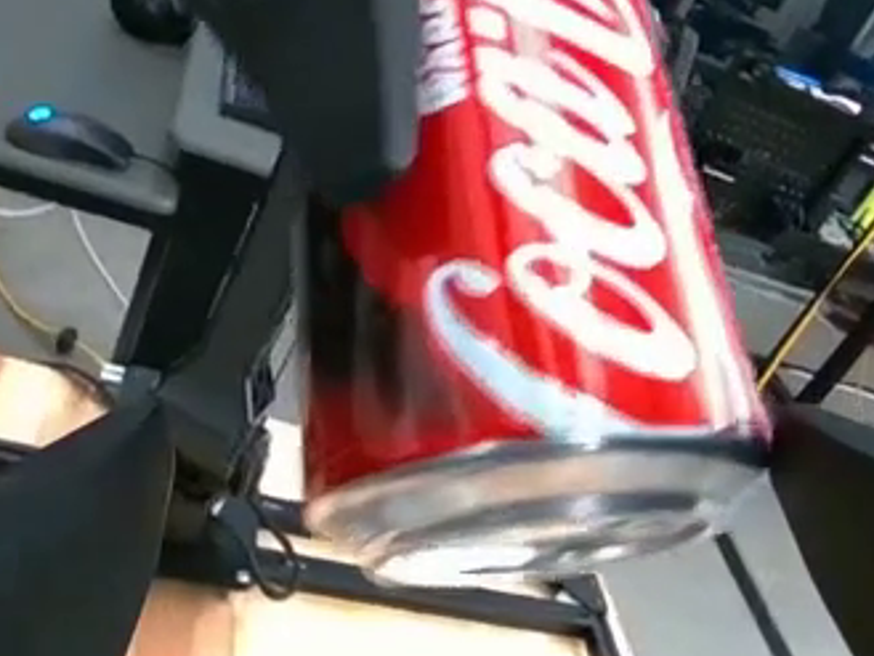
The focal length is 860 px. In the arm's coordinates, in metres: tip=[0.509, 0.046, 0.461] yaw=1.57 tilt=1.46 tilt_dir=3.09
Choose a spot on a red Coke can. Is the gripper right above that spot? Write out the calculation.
Red Coke can: pixel (543, 208)
Spot straight below the gripper: (495, 431)
Gap right in the image: about -0.006 m (measured in the arm's xy plane; from this camera angle, the point appears right of the landing spot)
Gap up in the image: about 0.006 m
Image right, in the arm's axes = (cos(yaw), sin(yaw)) = (cos(1.57), sin(1.57)) = (0.001, 1.000)
Image up, in the arm's axes = (-sin(yaw), cos(yaw)) = (-1.000, 0.001)
Move = gap right * image right + gap up * image up = -0.006 * (0.001, 1.000) + 0.006 * (-1.000, 0.001) = (-0.006, -0.006) m
New position = tip + move = (0.509, 0.046) + (-0.006, -0.006) = (0.503, 0.040) m
Distance to move = sqrt((-0.006)^2 + (-0.006)^2) = 0.008 m
Lined up (within 0.02 m)? 0.008 < 0.02, so yes
